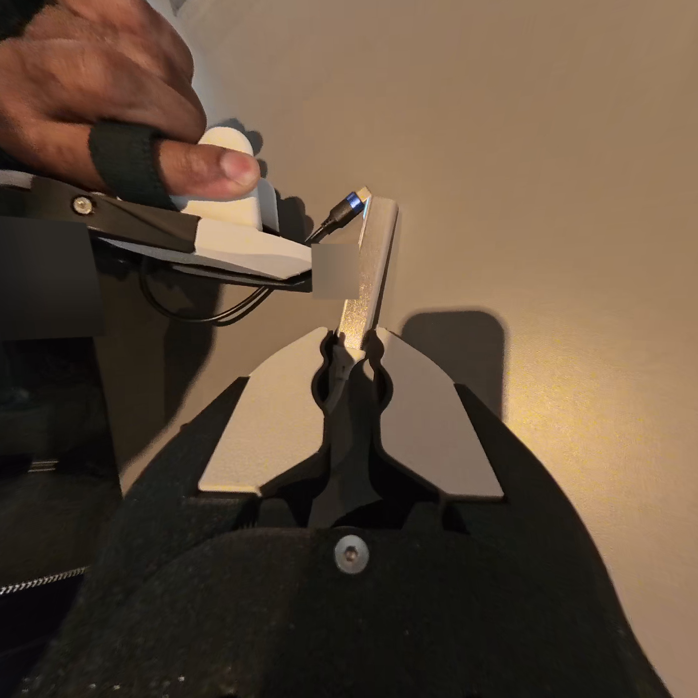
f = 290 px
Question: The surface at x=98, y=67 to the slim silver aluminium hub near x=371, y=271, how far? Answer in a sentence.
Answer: The real-world distance between the surface at x=98, y=67 and the slim silver aluminium hub near x=371, y=271 is approximately 0.122 m.

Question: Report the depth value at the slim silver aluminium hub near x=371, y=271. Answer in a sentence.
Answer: The camera sees the slim silver aluminium hub near x=371, y=271 at a depth of 0.149 m.

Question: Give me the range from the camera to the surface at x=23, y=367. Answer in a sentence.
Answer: From the lens, the surface at x=23, y=367 is about 0.137 m away.

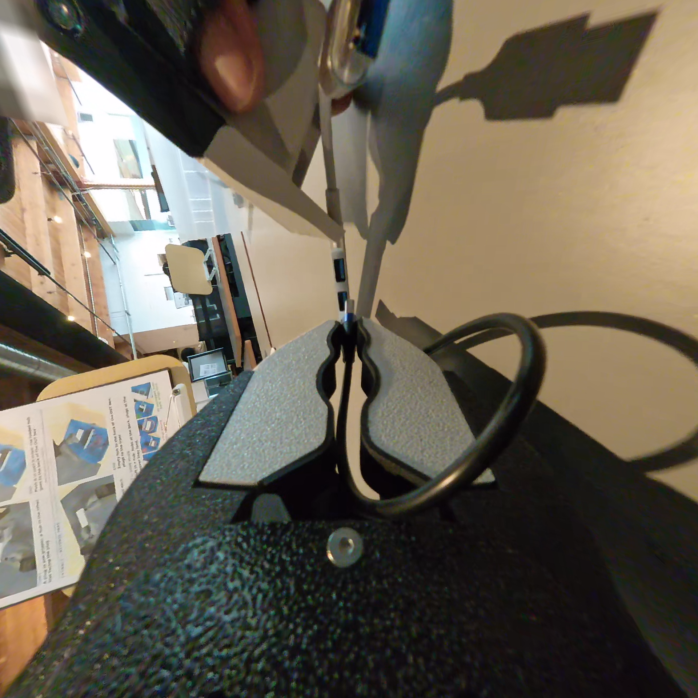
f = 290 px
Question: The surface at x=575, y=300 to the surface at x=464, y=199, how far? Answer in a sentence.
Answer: The real-world distance between the surface at x=575, y=300 and the surface at x=464, y=199 is approximately 0.047 m.

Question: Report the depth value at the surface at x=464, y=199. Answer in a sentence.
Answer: The camera sees the surface at x=464, y=199 at a depth of 0.095 m.

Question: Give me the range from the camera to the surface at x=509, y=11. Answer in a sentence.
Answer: From the lens, the surface at x=509, y=11 is about 0.072 m away.

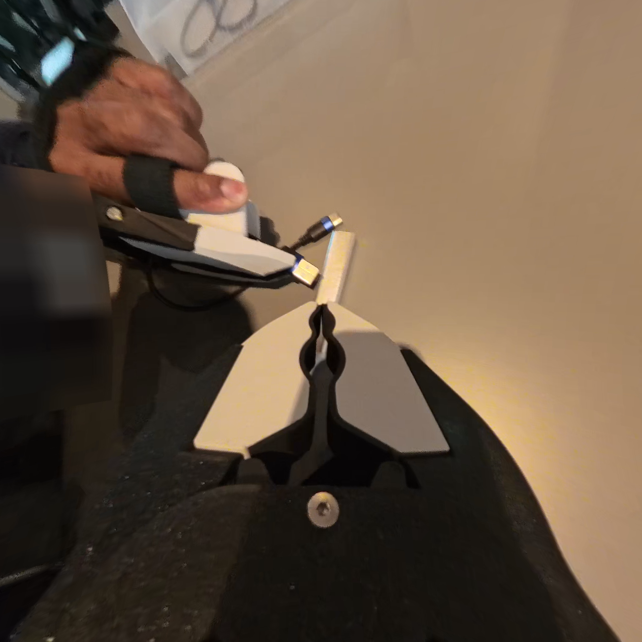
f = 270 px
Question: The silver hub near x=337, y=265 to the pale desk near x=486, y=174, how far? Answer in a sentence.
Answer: The real-world distance between the silver hub near x=337, y=265 and the pale desk near x=486, y=174 is approximately 0.109 m.

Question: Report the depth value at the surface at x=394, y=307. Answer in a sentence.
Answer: The camera sees the surface at x=394, y=307 at a depth of 0.164 m.

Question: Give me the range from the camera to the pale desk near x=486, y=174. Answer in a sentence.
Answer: From the lens, the pale desk near x=486, y=174 is about 0.169 m away.

